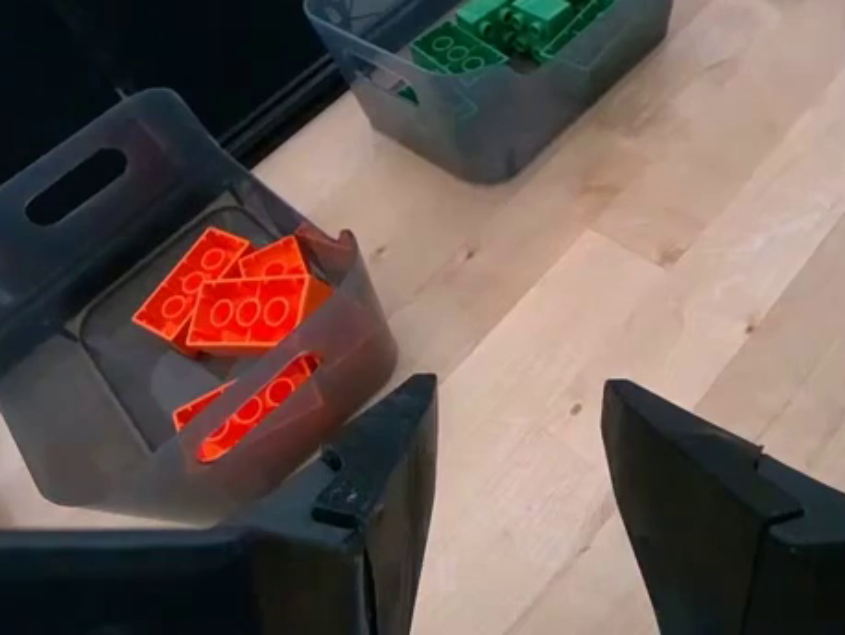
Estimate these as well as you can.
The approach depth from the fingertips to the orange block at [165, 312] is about 182 mm.
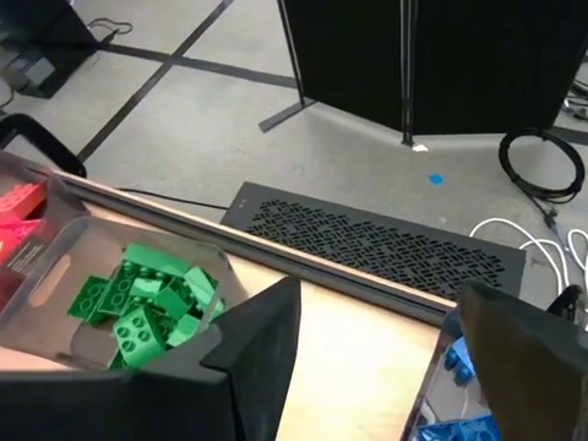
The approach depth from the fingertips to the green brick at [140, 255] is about 286 mm.
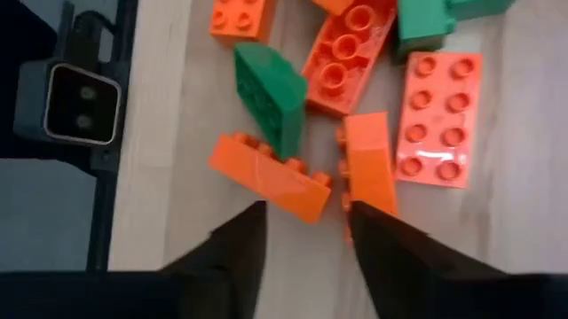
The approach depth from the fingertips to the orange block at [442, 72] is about 47 mm.
